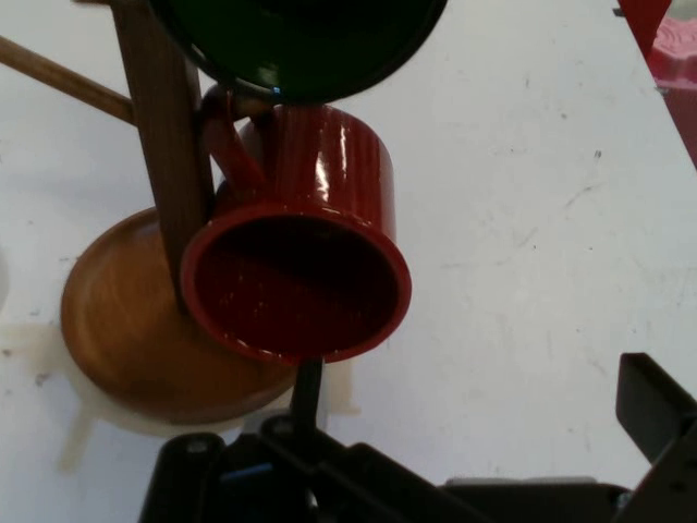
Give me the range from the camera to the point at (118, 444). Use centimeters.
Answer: 32.8
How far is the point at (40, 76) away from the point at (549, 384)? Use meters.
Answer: 0.287
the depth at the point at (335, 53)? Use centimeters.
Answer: 21.2
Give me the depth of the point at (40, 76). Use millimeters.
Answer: 257
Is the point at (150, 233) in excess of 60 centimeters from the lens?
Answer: No
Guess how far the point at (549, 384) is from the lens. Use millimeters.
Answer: 362
